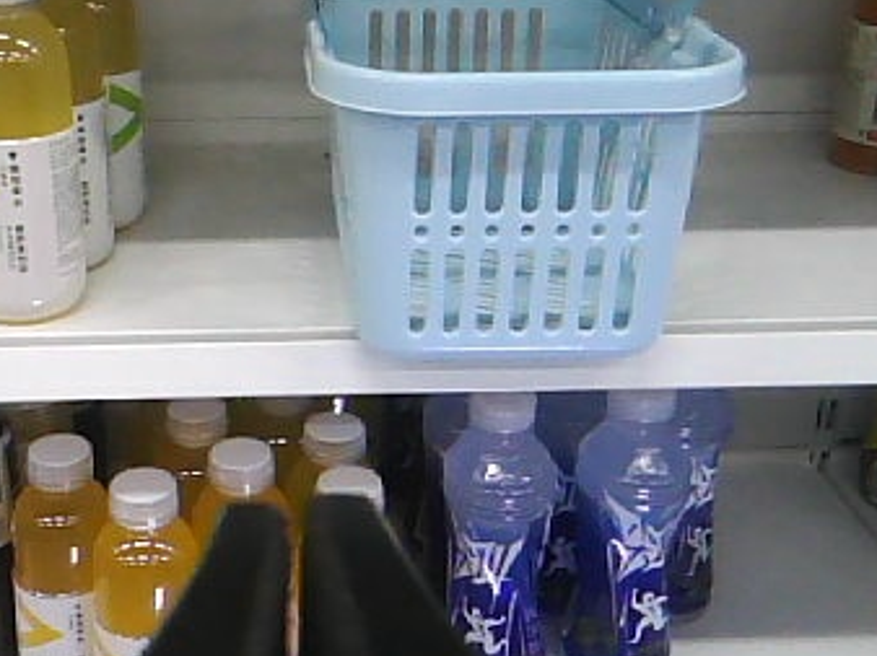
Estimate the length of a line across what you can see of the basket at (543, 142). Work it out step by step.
Actual span ≈ 16.6 cm
Edges: (332, 148), (698, 139)
Span in pixels = √((698 - 332)² + (148 - 139)²) = 366 px
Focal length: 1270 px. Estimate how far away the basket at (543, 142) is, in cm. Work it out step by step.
Depth = focal length × actual span / span in pixels = 1270 × 16.6 / 366 = 57.6 cm
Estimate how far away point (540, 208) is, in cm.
58.8
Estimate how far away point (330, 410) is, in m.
0.832
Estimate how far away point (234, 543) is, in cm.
11.0
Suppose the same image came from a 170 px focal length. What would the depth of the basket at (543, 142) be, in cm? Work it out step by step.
Depth = focal length × actual span / span in pixels = 170 × 16.6 / 366 = 7.7 cm
